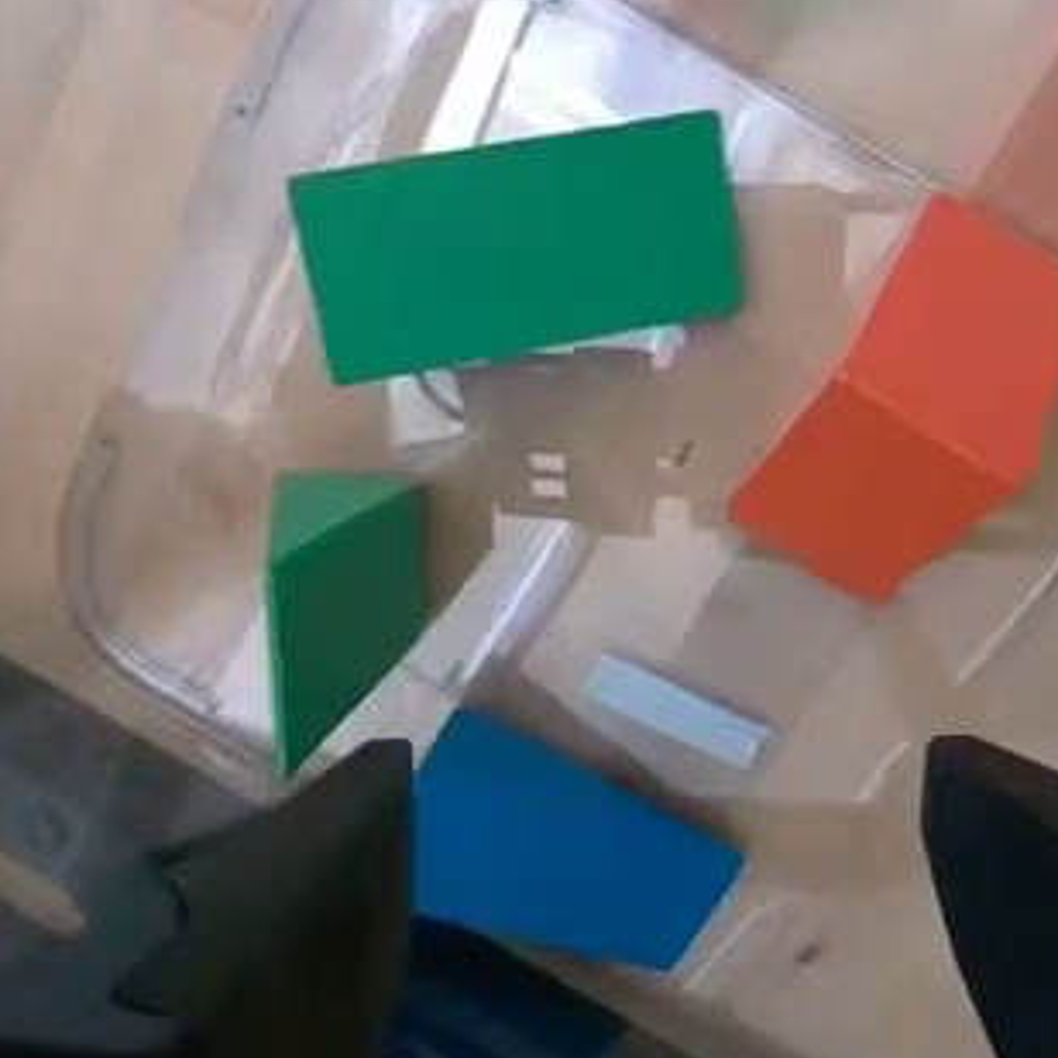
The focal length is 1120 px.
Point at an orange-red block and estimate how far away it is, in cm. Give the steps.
Location: (908, 451)
Opposite edges: (821, 578), (1040, 249)
Span in pixels = √((1040 − 821)² + (578 − 249)²) = 395 px
Actual span ≈ 6.0 cm
Distance = focal length × actual span / span in pixels = 1120 × 6.0 / 395 = 17.0 cm
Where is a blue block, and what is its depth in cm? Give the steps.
Location: (565, 867)
Opposite edges: (515, 940), (601, 780)
Span in pixels = √((601 − 515)² + (940 − 780)²) = 182 px
Actual span ≈ 3.7 cm
Distance = focal length × actual span / span in pixels = 1120 × 3.7 / 182 = 22.8 cm
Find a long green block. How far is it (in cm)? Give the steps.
Location: (513, 249)
Opposite edges: (310, 282), (734, 214)
Span in pixels = √((734 − 310)² + (282 − 214)²) = 429 px
Actual span ≈ 6.6 cm
Distance = focal length × actual span / span in pixels = 1120 × 6.6 / 429 = 17.2 cm
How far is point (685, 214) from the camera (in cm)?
17.1
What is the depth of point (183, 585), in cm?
21.5
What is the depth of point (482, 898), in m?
0.214
